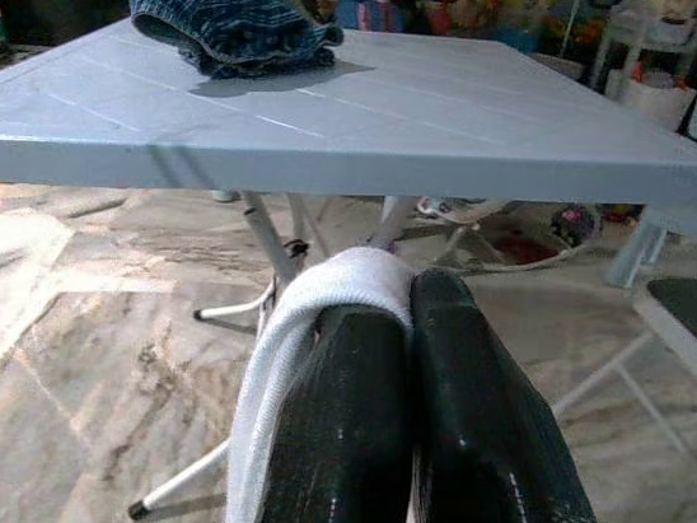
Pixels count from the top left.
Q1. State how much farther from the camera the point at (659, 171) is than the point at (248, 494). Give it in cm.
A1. Approximately 40.6 cm.

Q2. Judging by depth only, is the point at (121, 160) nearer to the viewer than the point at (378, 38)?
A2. Yes.

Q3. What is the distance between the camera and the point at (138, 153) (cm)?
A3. Approximately 45.6 cm.

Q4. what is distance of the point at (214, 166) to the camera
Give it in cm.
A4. Approximately 46.6 cm.

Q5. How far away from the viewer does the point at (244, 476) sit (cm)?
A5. Approximately 9.1 cm.

